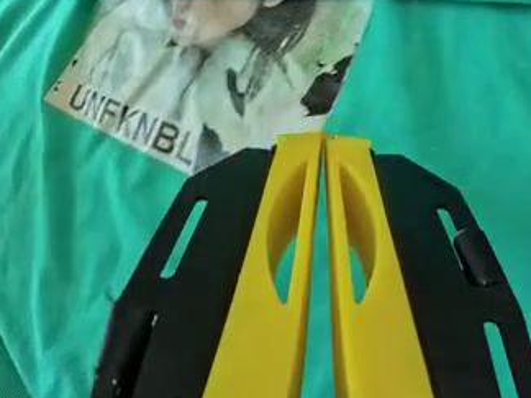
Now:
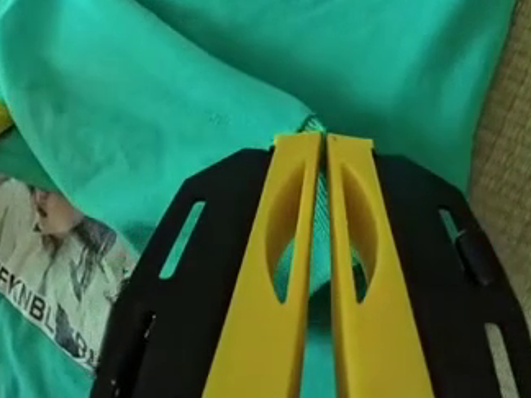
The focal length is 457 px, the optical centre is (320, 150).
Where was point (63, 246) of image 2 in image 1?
[215, 55]
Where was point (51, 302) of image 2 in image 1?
[191, 125]
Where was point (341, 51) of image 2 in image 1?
out of view
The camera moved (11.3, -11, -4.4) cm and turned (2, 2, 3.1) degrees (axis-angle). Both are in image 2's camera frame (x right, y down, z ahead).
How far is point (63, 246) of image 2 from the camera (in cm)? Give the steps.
Same point in image 1: (215, 55)
Lens distortion: too large to triangulate
Depth by eye ≈ 29.4 cm
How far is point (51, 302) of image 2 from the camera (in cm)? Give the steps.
Same point in image 1: (191, 125)
Lens distortion: too large to triangulate
Depth by eye ≈ 28.6 cm
